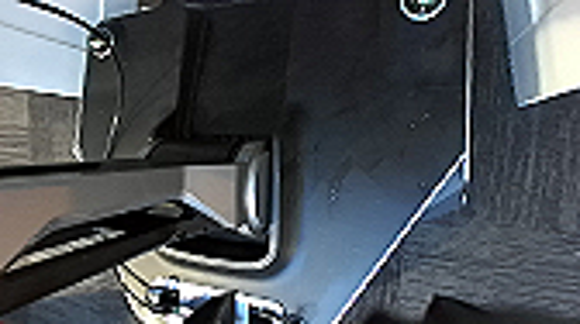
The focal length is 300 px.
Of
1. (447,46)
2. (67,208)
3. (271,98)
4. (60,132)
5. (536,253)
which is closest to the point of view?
(67,208)

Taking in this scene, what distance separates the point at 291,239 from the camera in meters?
0.415

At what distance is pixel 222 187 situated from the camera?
0.318 meters

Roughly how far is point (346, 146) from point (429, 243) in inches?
14.86

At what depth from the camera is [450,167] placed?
357mm

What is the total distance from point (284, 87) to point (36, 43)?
1.641 ft

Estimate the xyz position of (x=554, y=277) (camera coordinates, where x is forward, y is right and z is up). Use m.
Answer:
(0.563, 0.514, -0.213)

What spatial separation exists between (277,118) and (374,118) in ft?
0.481

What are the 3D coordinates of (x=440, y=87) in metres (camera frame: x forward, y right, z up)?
(0.366, 0.194, 0.094)

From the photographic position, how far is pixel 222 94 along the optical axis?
0.504 m

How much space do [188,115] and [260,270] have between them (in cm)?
28.0

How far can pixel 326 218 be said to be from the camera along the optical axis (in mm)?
402

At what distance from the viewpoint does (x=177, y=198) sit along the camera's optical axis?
271 mm

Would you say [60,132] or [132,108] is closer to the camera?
[132,108]

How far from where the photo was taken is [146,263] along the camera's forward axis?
19.25 inches

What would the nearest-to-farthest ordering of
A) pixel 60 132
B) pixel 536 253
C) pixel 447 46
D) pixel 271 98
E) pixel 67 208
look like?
pixel 67 208
pixel 447 46
pixel 271 98
pixel 536 253
pixel 60 132

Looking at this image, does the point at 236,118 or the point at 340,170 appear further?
the point at 236,118

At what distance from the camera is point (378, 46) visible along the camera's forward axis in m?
0.395

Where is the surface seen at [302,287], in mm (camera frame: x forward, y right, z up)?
(409, 28, -168)

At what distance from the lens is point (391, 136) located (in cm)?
38.2

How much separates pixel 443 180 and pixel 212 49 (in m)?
0.420

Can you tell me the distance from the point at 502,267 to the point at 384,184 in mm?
415

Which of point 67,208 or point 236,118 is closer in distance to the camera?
point 67,208
